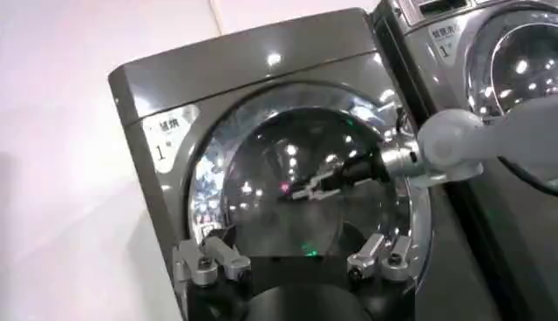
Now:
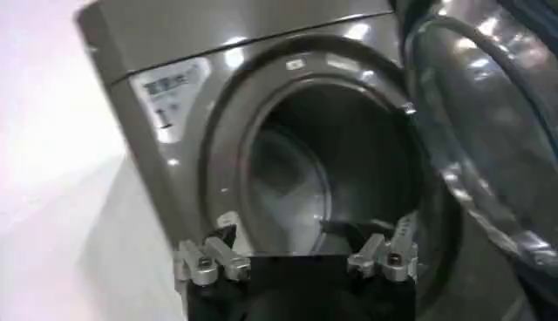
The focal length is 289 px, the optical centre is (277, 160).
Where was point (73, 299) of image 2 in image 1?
[119, 282]
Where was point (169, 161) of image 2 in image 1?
[162, 187]
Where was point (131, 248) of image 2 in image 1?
hidden
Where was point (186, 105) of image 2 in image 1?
[176, 143]
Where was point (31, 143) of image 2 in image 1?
[97, 154]
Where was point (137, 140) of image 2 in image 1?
[141, 168]
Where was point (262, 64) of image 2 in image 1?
[242, 107]
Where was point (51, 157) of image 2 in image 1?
[110, 166]
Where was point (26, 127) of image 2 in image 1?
[94, 142]
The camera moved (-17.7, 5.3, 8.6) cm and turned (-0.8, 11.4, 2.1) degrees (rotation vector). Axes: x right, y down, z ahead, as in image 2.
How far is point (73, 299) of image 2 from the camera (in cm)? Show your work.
Same point in image 1: (119, 282)
Lens distortion: small
With the camera's turn undone = (119, 282) rotated by (0.8, -11.4, -2.1) degrees = (41, 302)
Disparity in x = 41 - 73 = -32 px
Pixels from centre = 41 - 277 = -236 px
Depth = (focal length × move right - pixels from centre × move ahead) / disparity = (289 × (-17.7) - (-236) × 8.6) / (-32) = (-5115.3 - (-2029.6)) / (-32) = -3085.7 / (-32) = 96.4 cm
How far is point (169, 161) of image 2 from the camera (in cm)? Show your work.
Same point in image 1: (162, 187)
Lens distortion: small
With the camera's turn undone = (162, 187) rotated by (0.8, -11.4, -2.1) degrees = (90, 191)
Disparity in x = 90 - 169 = -79 px
Pixels from centre = 90 - 277 = -187 px
Depth = (focal length × move right - pixels from centre × move ahead) / disparity = (289 × (-17.7) - (-187) × 8.6) / (-79) = (-5115.3 - (-1608.2)) / (-79) = -3507.1 / (-79) = 44.4 cm
